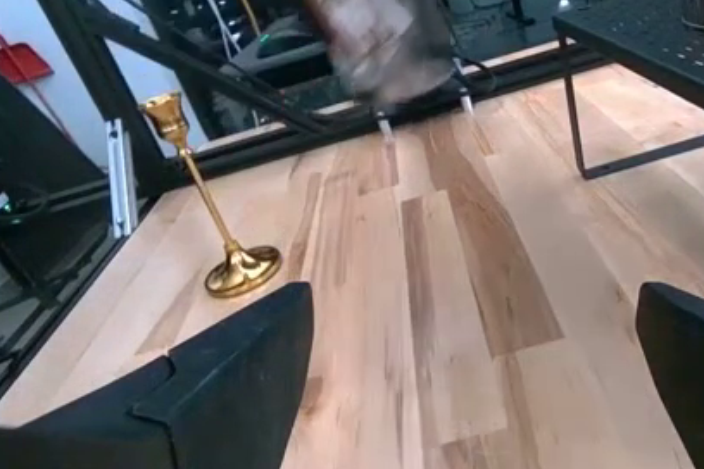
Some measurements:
Prompt: The brass candlestick at (247, 268) is to the right of the end effector, true?
Response: No

Prompt: if the hand moves 16 inches straight ahead, does it still fall short of the brass candlestick at (247, 268)
Response: No

